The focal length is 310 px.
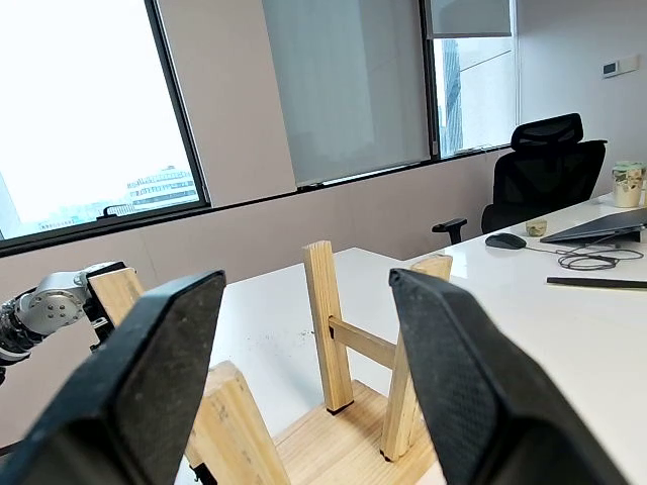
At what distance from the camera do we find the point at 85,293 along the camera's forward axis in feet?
1.130

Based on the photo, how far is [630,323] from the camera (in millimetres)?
461

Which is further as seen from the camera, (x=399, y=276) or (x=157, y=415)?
(x=399, y=276)

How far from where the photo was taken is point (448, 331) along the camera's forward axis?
0.067 m

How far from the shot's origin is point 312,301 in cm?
33.9

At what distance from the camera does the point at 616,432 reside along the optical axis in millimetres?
309

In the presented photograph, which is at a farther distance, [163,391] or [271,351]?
[271,351]

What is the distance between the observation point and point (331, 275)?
34.1cm

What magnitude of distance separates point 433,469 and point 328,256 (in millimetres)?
222

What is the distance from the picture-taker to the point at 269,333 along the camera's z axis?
2.098 feet

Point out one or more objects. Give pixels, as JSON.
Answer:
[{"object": "office chair", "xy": [546, 172]}]

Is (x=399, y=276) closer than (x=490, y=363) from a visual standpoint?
No

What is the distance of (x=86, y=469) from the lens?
0.170 feet

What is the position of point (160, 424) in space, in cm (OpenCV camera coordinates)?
(-3.4, 3.6, 6.6)

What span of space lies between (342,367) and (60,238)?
1.442 m

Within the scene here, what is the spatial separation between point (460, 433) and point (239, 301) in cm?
79.6

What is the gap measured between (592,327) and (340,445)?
1.433ft

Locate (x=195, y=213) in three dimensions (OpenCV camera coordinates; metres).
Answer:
(-0.560, -0.211, 1.399)
